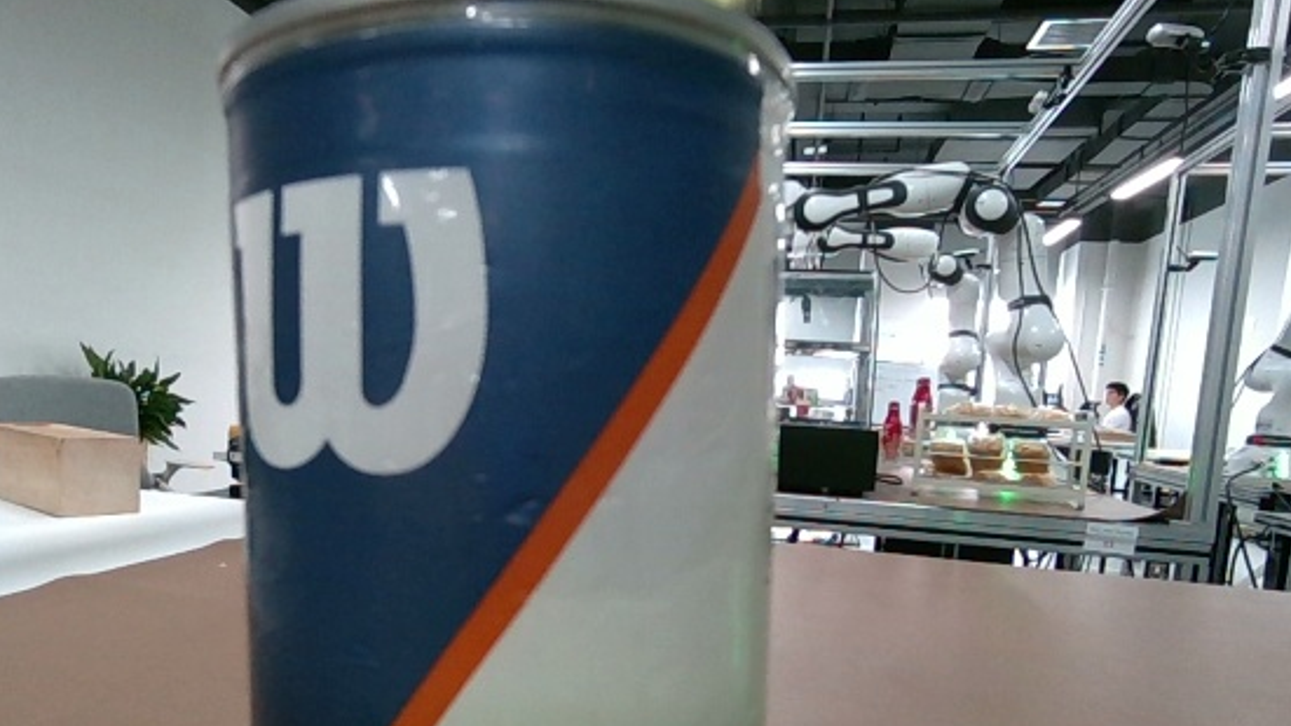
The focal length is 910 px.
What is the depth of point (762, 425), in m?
0.098
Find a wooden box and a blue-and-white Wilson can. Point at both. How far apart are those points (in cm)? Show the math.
Wooden box: pixel (55, 469), depth ≈ 104.0 cm
Blue-and-white Wilson can: pixel (502, 172), depth ≈ 8.1 cm
Offset in the image plane ≈ 60.5 cm
Depth offset = 104.0 - 8.1 = 95.9 cm
Total distance = √(offset in the image plane² + depth offset²) = √(60.5² + 95.9²) = 113.4 cm
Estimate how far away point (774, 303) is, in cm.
9.9
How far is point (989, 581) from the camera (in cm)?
91.8
